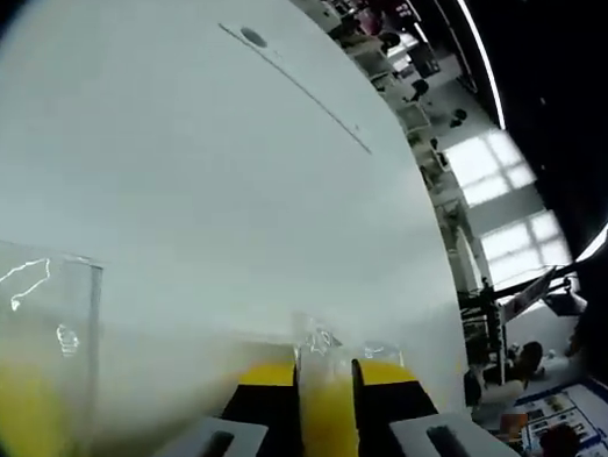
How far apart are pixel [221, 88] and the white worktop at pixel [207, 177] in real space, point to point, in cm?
It comes to 8.4 cm.
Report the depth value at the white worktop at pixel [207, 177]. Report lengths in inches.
It's roughly 4.9 in from the lens.
